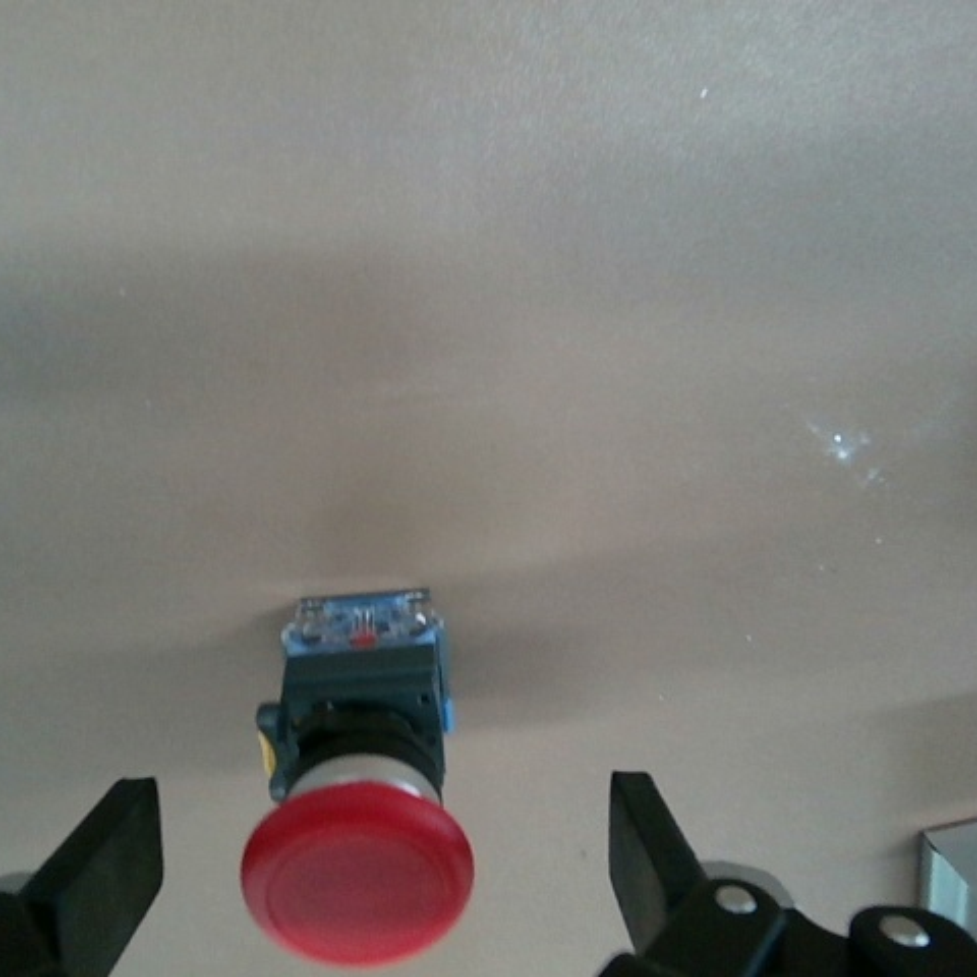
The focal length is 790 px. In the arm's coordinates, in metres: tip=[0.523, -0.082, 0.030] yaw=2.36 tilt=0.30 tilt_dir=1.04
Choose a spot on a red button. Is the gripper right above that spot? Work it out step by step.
Red button: at (359, 872)
Spot straight below the gripper: (388, 795)
Error right in the image ≈ -0.005 m
Error up in the image ≈ 0.016 m (measured in the arm's xy plane; from this camera angle, the point appears below the landing spot)
Image right, in the arm's axes = (cos(yaw), sin(yaw)) = (cos(2.36), sin(2.36)) = (-0.710, 0.704)
Image up, in the arm's axes = (-sin(yaw), cos(yaw)) = (-0.704, -0.710)
Move = error right · image right + error up · image up = -0.005 · (-0.710, 0.704) + 0.016 · (-0.704, -0.710) = (-0.008, -0.015) m
Goal = tip + move = (0.523, -0.082) + (-0.008, -0.015) = (0.515, -0.097) m
Distance to move = √((-0.008)² + (-0.015)²) = 0.017 m
Lined up (within 0.02 m)? 0.017 < 0.02, so yes
